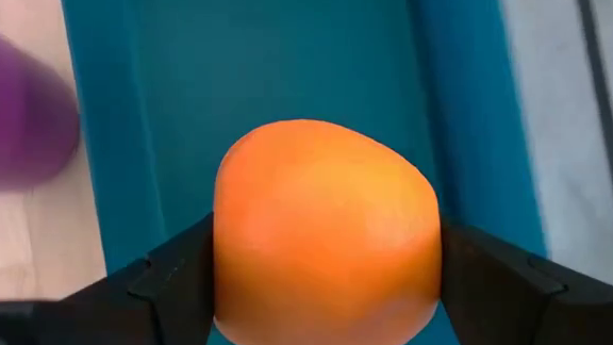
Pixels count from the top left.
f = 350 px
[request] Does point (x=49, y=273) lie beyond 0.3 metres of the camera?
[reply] No
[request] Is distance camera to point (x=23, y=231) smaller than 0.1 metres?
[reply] No
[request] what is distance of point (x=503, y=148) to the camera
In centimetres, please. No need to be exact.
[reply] 17
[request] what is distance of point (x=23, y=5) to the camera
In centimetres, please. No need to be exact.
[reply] 18
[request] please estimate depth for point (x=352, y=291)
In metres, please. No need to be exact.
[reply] 0.08
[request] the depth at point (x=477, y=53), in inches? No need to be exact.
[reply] 7
